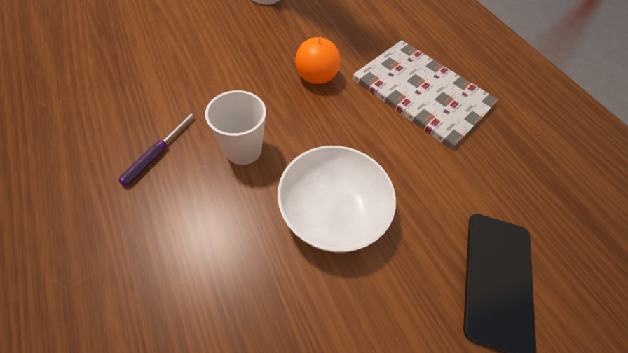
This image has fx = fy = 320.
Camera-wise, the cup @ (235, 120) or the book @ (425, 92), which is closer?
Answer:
cup
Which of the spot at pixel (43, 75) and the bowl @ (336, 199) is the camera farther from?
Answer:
spot at pixel (43, 75)
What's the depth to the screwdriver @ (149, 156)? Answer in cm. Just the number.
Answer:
42.9
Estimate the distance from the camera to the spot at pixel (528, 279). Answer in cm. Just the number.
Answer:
38.2
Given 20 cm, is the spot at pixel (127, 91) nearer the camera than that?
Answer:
nope
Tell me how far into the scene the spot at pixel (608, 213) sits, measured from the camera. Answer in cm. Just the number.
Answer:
44.5
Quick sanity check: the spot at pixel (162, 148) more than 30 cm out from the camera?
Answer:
yep
